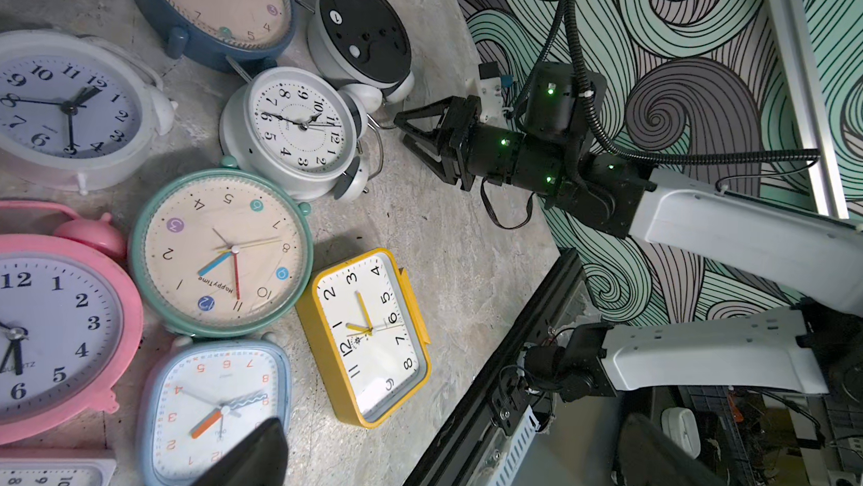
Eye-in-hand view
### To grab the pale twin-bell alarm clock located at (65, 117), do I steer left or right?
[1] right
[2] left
2

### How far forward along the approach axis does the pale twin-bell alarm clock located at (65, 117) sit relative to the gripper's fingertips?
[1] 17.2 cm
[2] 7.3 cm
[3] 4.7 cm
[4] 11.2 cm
1

